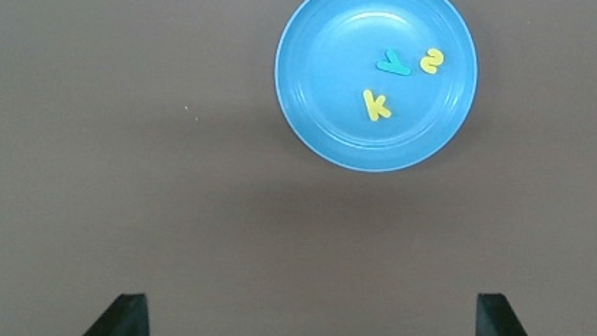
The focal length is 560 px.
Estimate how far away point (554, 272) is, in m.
0.604
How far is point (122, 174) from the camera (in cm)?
58.4
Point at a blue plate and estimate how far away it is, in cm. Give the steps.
Pixel: (375, 66)
Endpoints: (304, 142), (447, 0)
Span in the image = sqrt((447 - 304)**2 + (142 - 0)**2) = 202 px
Actual span ~ 19.7 cm
Depth = focal length * actual span / span in the image = 560 * 19.7 / 202 = 54.6 cm
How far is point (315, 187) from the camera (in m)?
0.588
